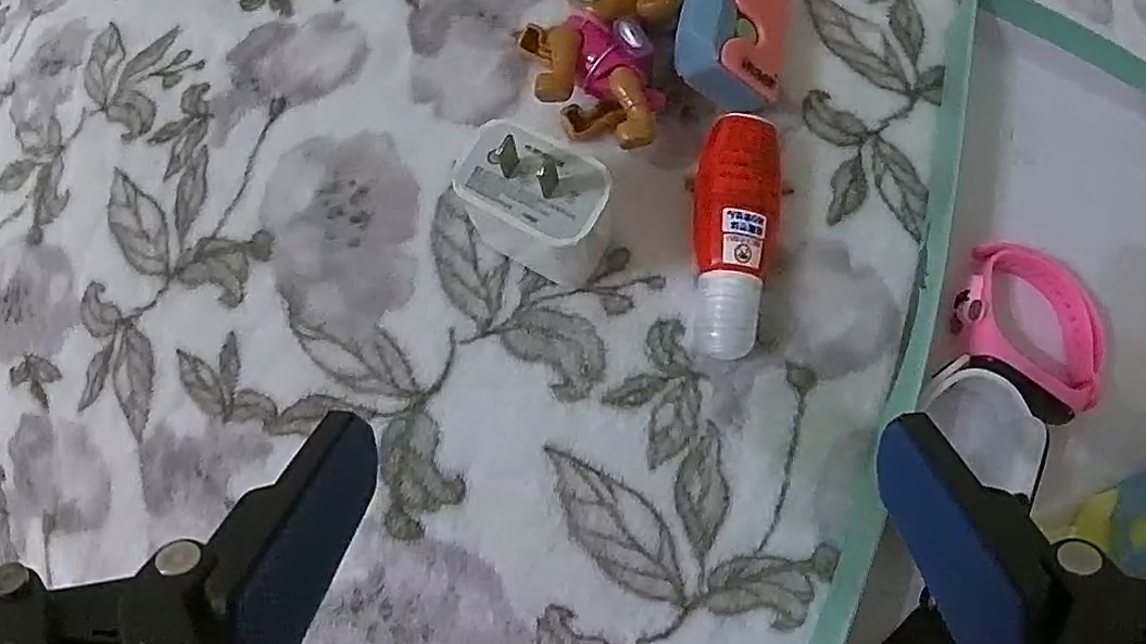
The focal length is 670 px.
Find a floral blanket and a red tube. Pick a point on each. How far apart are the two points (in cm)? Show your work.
Floral blanket: pixel (110, 209), depth ≈ 21.5 cm
Red tube: pixel (737, 189), depth ≈ 20.0 cm
Difference in the image plane ≈ 24.5 cm
Depth difference = 21.5 - 20.0 = 1.5 cm
Distance = √(difference in the image plane² + depth difference²) = √(24.5² + 1.5²) = 24.5 cm
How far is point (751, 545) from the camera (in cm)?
18.4
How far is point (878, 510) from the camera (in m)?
0.161
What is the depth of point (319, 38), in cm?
24.1
